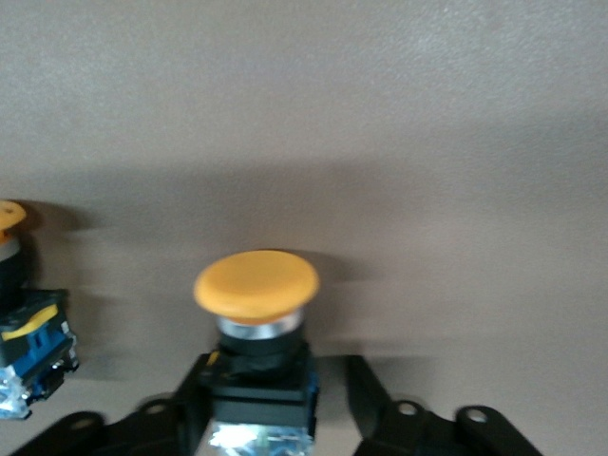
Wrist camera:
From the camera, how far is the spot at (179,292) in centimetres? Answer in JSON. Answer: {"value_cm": 14.6}
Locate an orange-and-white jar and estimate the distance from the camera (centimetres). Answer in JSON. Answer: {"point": null, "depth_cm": null}
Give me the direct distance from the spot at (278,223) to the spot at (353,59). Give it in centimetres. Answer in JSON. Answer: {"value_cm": 6.0}
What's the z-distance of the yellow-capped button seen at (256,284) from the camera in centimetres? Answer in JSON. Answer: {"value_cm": 11.3}
